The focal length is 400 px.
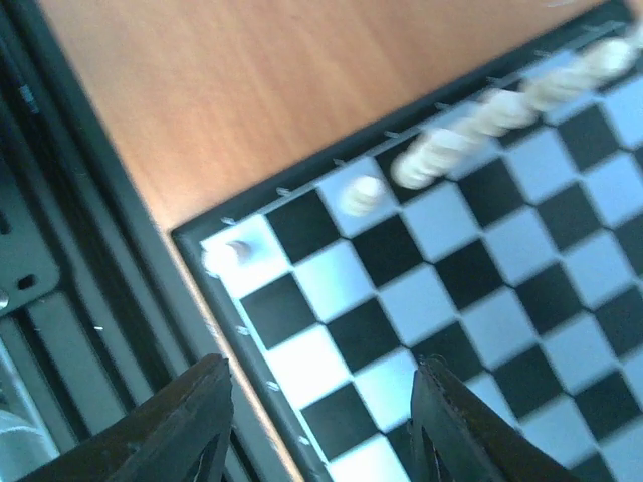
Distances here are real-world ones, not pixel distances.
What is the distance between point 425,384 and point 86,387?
0.201 metres

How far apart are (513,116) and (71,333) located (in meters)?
0.243

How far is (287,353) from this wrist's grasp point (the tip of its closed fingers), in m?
0.107

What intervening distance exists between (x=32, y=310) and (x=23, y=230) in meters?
0.044

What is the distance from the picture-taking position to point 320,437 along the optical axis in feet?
0.649

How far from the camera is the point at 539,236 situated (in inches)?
8.17

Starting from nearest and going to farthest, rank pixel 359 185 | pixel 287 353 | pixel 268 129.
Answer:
pixel 359 185 → pixel 287 353 → pixel 268 129

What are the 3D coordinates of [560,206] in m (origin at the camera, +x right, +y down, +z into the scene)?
(0.127, -0.018, 0.209)

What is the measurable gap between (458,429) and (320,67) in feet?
0.672

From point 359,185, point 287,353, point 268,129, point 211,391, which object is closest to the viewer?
point 211,391

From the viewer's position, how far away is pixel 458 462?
6.5cm

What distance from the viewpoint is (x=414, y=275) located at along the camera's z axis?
7.99 inches

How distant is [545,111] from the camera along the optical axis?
0.211m

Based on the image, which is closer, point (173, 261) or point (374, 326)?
point (374, 326)

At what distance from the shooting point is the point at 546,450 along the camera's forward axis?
0.203 meters

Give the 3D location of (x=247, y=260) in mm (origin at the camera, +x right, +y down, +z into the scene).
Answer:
(-38, 10, 199)

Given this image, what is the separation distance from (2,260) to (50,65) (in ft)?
0.394

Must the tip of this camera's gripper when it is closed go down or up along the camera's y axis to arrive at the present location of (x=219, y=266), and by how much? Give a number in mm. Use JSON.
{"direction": "up", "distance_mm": 21}

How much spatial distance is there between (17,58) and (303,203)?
0.194 meters

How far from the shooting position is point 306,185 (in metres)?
0.202

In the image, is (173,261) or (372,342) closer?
(372,342)

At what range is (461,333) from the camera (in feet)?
0.667

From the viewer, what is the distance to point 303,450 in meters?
0.198

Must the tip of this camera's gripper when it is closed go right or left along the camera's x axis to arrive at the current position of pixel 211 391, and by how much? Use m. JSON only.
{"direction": "left", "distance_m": 0.023}

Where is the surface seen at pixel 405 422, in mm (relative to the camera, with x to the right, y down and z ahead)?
(43, 93, 200)

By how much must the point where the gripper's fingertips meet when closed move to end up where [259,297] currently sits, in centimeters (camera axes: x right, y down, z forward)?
(-3.3, -0.5, 10.3)

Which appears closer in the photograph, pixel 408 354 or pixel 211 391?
pixel 211 391
